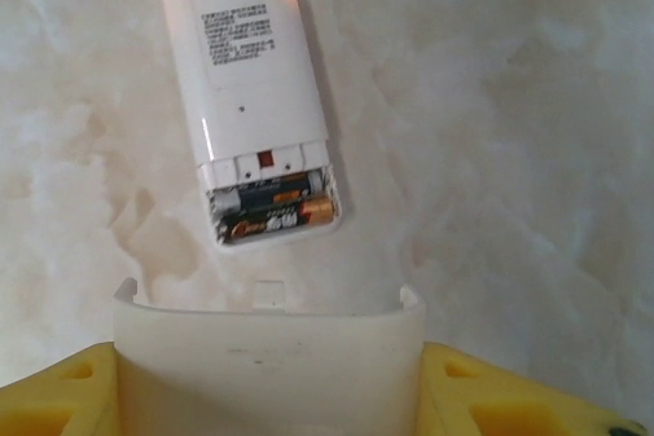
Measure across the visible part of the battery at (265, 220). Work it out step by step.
True span ≈ 4.5 cm
Endpoints: (221, 229), (334, 207)
Apparent span = √((334 − 221)² + (229 − 207)²) = 115 px
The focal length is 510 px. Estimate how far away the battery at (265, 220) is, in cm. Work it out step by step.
Distance from the camera = focal length × true span ÷ apparent span = 510 × 4.5 ÷ 115 = 20.0 cm
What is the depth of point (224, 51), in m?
0.196
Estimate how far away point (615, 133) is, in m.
0.231
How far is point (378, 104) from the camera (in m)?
0.219
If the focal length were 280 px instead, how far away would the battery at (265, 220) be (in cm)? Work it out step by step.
Distance from the camera = focal length × true span ÷ apparent span = 280 × 4.5 ÷ 115 = 11.0 cm
